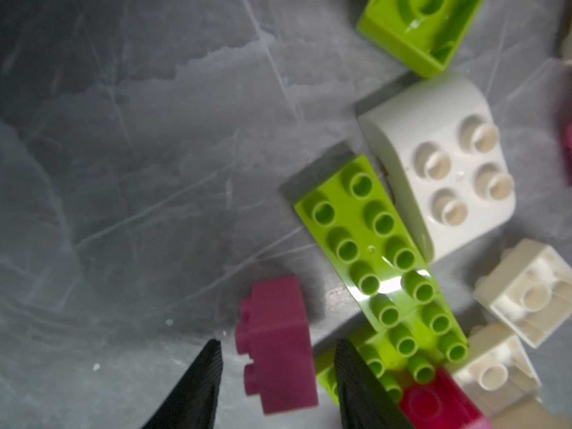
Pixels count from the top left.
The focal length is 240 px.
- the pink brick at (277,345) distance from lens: 0.080 m.
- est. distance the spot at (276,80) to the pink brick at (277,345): 0.088 m.
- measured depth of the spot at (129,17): 0.082 m.
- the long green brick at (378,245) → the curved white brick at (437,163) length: 0.034 m.
